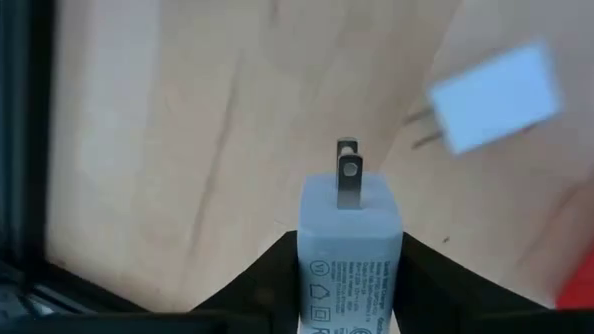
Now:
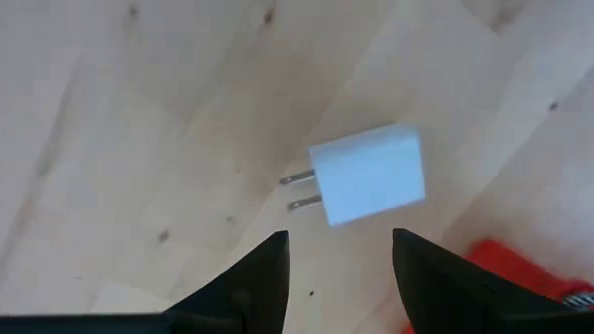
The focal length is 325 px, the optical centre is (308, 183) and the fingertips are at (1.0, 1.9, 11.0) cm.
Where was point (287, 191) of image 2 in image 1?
[412, 128]
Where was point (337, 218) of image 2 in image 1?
[463, 141]
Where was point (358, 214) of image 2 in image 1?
[487, 134]
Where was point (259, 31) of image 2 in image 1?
out of view
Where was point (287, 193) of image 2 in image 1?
[412, 130]
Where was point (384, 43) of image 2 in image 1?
out of view
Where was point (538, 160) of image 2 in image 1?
out of view
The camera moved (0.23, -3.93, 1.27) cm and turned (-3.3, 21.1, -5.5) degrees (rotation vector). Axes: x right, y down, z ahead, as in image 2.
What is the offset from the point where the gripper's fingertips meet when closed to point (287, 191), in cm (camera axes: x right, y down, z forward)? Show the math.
Match in image 1: (412, 128)
Lens distortion: small
Without the rotation = (412, 128) rotated by (3.3, -21.1, 5.5) degrees = (295, 116)
Shift in y = 116 - 191 = -75 px
Pixels from centre = 116 - 183 = -67 px
Depth = (focal length * move down - pixels from centre * move ahead) / shift = (325 * (-3.93) - (-67) * 1.27) / (-75) = (-1277.25 - (-85.09)) / (-75) = -1192.16 / (-75) = 15.9 cm
Right of the camera = (x - centre x) * depth / focal length = (287 - 308) * 15.9 / 325 = -1.0 cm
Down from the camera = (y - centre y) * depth / focal length = (191 - 183) * 15.9 / 325 = 0.4 cm
From the fingertips = (right, down, depth) - fingertips = (-1.0, 0.4, 15.9) - (1.0, 1.9, 11.0) = (-2.0, -1.5, 4.9) cm
Between the fingers? no
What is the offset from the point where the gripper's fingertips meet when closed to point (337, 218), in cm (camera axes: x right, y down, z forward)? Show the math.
Match in image 1: (463, 141)
Lens distortion: small
Without the rotation = (463, 141) rotated by (3.3, -21.1, 5.5) degrees = (338, 135)
Shift in y = 135 - 218 = -83 px
Pixels from centre = 135 - 183 = -48 px
Depth = (focal length * move down - pixels from centre * move ahead) / shift = (325 * (-3.93) - (-48) * 1.27) / (-83) = (-1277.25 - (-60.96)) / (-83) = -1216.29 / (-83) = 14.7 cm
Right of the camera = (x - centre x) * depth / focal length = (337 - 308) * 14.7 / 325 = 1.3 cm
Down from the camera = (y - centre y) * depth / focal length = (218 - 183) * 14.7 / 325 = 1.6 cm
From the fingertips = (right, down, depth) - fingertips = (1.3, 1.6, 14.7) - (1.0, 1.9, 11.0) = (0.3, -0.3, 3.7) cm
Between the fingers? no
